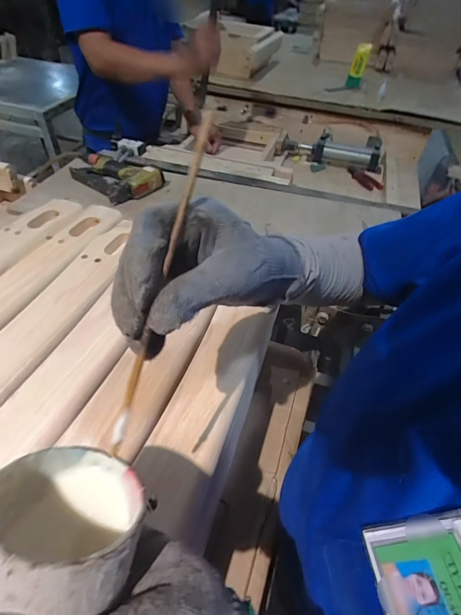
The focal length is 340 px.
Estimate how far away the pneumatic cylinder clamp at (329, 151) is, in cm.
123.6
